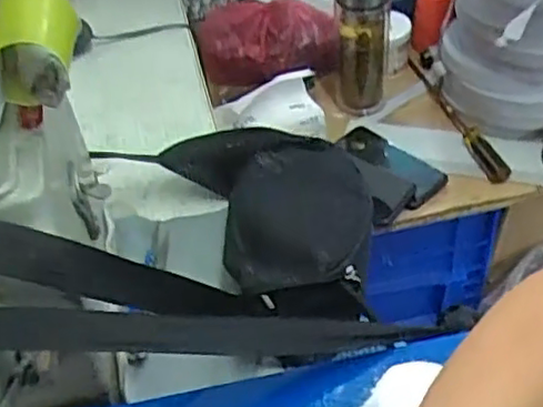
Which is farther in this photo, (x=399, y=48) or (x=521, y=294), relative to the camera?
(x=399, y=48)

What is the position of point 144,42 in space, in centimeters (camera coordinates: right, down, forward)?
(-13.5, -17.2, 75.0)

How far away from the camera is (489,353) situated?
0.300 meters

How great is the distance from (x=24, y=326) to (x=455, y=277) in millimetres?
848

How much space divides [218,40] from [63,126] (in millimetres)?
681

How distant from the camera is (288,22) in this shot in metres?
1.093

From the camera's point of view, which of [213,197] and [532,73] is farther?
[532,73]

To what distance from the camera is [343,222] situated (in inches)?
18.24

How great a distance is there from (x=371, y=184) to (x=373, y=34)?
23.3 cm

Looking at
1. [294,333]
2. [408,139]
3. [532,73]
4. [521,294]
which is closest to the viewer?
[521,294]

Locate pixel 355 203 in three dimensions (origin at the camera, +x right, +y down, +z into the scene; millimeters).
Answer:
(57, 0, 476)

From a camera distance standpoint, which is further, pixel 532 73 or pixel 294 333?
pixel 532 73

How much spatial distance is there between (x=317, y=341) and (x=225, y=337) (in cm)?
5.4

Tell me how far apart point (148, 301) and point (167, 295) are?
0.41 inches

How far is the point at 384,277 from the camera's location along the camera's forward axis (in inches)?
40.63

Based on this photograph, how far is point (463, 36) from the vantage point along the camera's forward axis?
0.978m

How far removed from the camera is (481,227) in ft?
3.386

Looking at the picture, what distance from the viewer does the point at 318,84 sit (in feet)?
3.549

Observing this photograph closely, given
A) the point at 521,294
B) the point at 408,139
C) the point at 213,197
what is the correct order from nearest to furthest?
the point at 521,294, the point at 213,197, the point at 408,139

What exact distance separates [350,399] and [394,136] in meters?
0.655

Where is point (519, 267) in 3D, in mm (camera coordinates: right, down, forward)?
(384, 100, 1084)

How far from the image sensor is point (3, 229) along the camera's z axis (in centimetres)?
34.0

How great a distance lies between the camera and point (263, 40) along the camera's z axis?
1086mm
